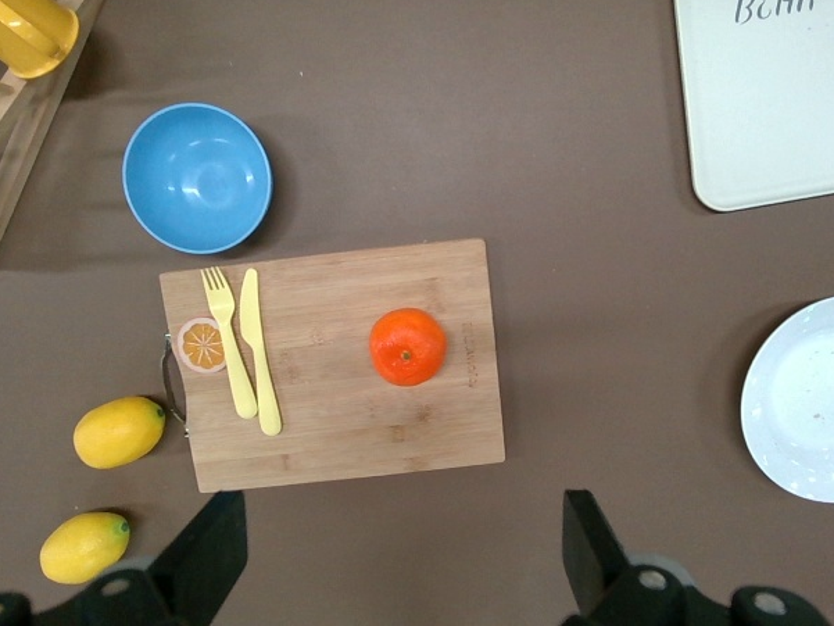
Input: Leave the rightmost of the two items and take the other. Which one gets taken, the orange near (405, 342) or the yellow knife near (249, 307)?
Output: The yellow knife.
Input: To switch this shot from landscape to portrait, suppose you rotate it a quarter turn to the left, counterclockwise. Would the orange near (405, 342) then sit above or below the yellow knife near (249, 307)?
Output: Above.
